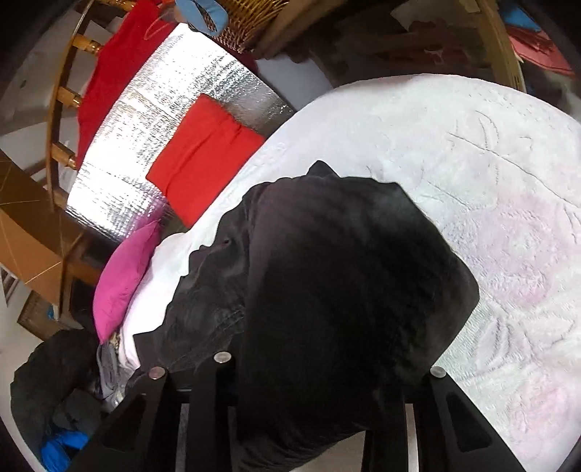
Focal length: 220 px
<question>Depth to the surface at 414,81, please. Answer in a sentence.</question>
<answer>The estimated depth of the surface at 414,81 from the camera is 9 inches.</answer>
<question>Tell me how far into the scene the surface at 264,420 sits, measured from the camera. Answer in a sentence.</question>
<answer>From the lens, the surface at 264,420 is about 3 inches away.</answer>
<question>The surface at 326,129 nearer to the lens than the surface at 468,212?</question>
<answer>Nope.</answer>
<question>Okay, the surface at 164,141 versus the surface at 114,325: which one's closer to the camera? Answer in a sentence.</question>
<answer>Of the surface at 164,141 and the surface at 114,325, the lower depth value goes to the surface at 114,325.</answer>
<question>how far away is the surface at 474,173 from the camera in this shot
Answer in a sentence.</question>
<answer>In camera coordinates, the surface at 474,173 has a depth of 5 inches.</answer>
